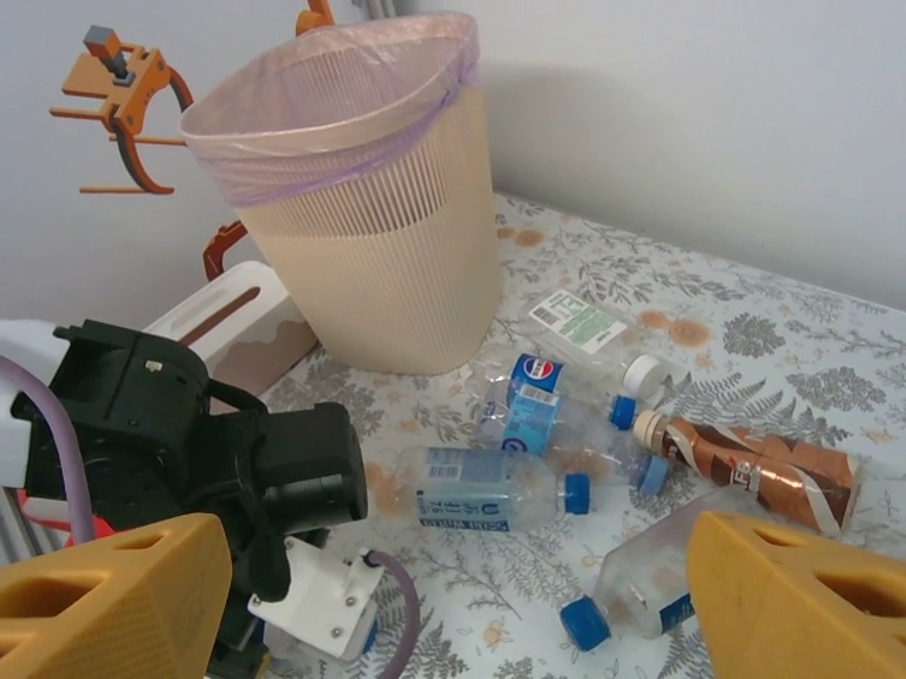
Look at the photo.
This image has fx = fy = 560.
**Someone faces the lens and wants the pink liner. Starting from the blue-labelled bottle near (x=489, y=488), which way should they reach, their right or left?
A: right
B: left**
A

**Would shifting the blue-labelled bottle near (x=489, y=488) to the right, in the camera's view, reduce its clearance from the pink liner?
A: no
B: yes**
A

